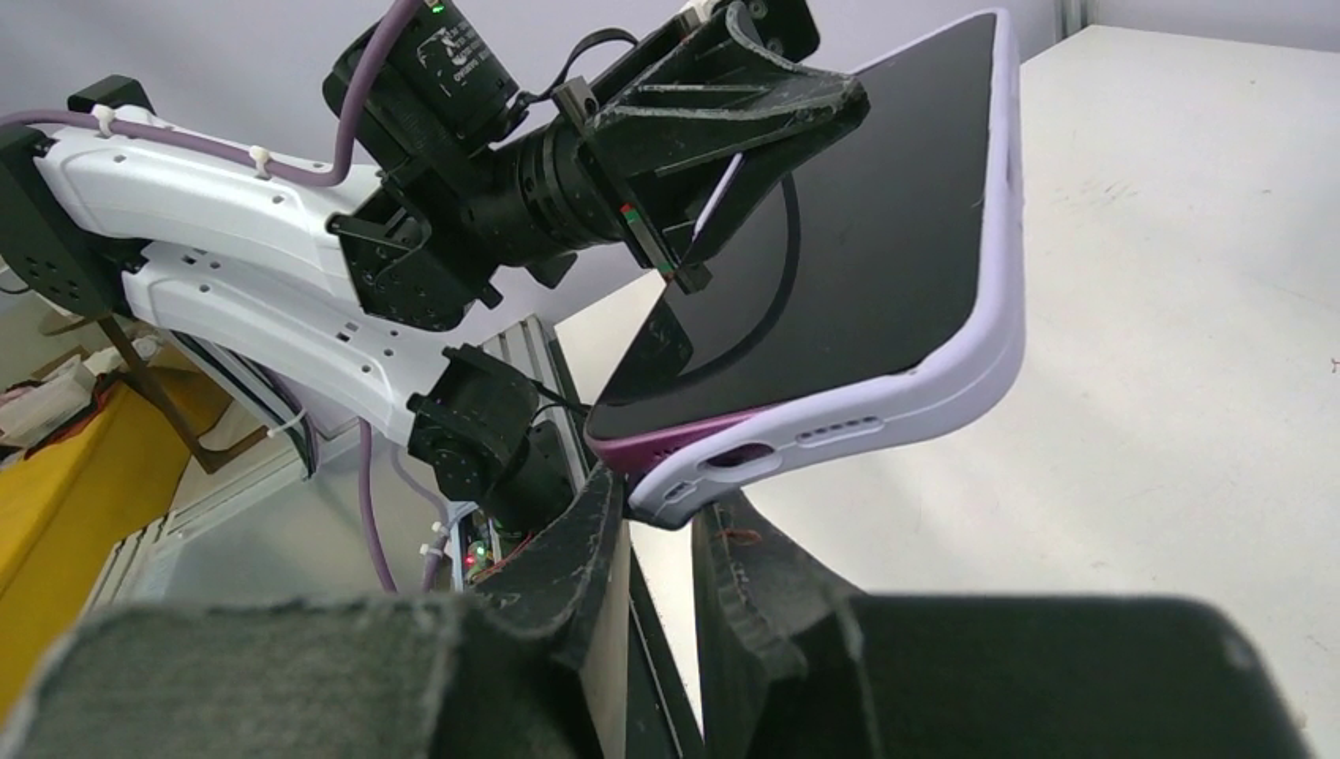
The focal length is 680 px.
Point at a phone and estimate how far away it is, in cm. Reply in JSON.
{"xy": [839, 348], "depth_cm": 10.6}
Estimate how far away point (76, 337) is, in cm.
272.3
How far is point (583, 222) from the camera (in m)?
0.28
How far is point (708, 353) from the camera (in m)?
0.14
